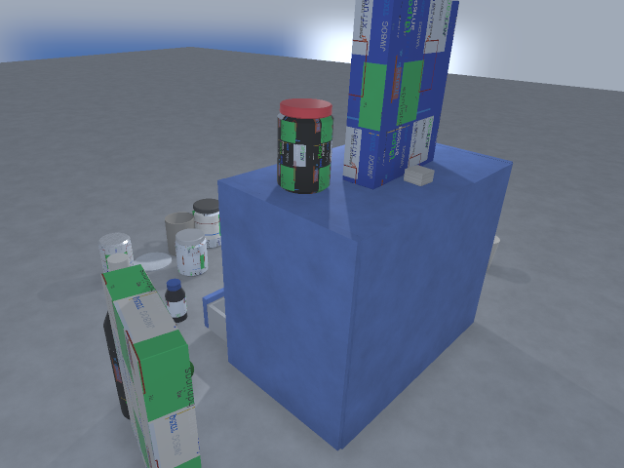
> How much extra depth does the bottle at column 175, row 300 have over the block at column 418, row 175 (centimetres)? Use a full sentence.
In this image, the bottle at column 175, row 300 is behind the block at column 418, row 175 by roughly 24.5 centimeters.
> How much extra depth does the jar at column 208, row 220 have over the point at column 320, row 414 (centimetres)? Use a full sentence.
In this image, the jar at column 208, row 220 is behind the point at column 320, row 414 by roughly 53.2 centimeters.
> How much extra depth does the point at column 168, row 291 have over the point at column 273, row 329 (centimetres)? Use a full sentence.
In this image, the point at column 168, row 291 is behind the point at column 273, row 329 by roughly 22.9 centimeters.
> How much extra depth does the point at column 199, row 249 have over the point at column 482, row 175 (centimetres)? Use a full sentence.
In this image, the point at column 199, row 249 is behind the point at column 482, row 175 by roughly 34.8 centimeters.
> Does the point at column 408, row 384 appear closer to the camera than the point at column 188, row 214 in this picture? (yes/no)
Yes.
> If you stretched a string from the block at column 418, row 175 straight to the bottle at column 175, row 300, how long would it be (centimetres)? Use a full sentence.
From the block at column 418, row 175 to the bottle at column 175, row 300 it is 58.3 centimeters.
